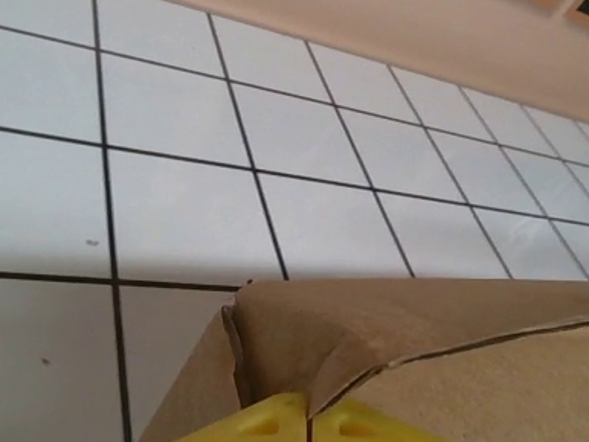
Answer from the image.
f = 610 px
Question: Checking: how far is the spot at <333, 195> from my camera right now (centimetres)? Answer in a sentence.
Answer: In camera coordinates, the spot at <333, 195> has a depth of 42.8 cm.

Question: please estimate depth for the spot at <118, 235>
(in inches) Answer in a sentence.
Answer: The estimated depth of the spot at <118, 235> from the camera is 12.6 in.

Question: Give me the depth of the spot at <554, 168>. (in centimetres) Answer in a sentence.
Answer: Measured from the camera, the spot at <554, 168> is 64.0 cm away.

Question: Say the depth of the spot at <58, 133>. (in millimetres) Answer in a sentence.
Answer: The camera sees the spot at <58, 133> at a depth of 351 mm.

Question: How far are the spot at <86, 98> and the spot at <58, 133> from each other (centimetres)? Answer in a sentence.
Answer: A straight line from the spot at <86, 98> to the spot at <58, 133> would be 4.1 cm long.

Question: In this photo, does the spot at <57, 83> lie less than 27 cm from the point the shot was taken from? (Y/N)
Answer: N.

